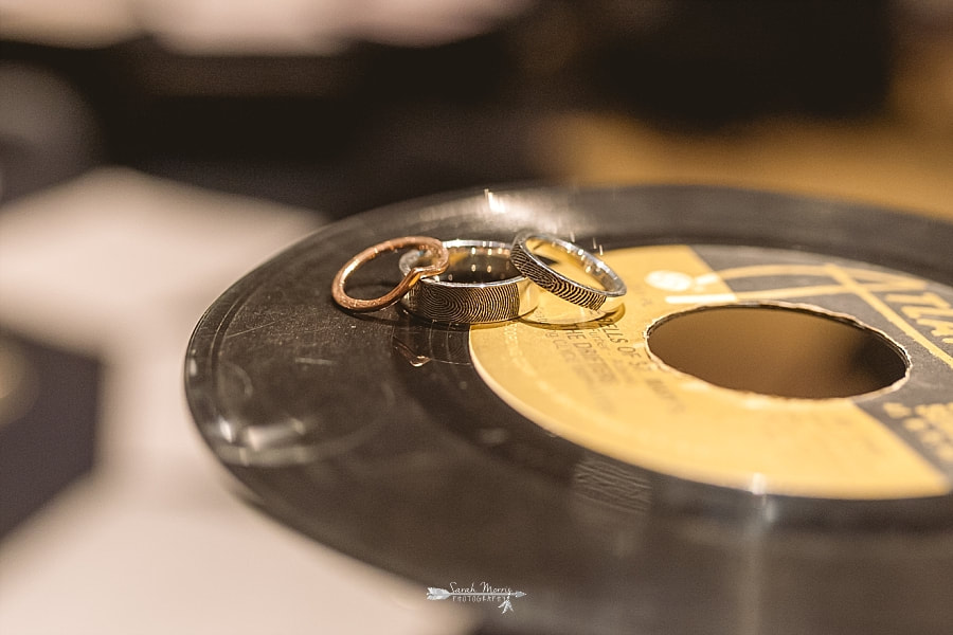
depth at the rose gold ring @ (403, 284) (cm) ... 20
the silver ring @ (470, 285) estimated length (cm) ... 2
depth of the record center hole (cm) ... 21
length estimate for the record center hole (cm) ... 4
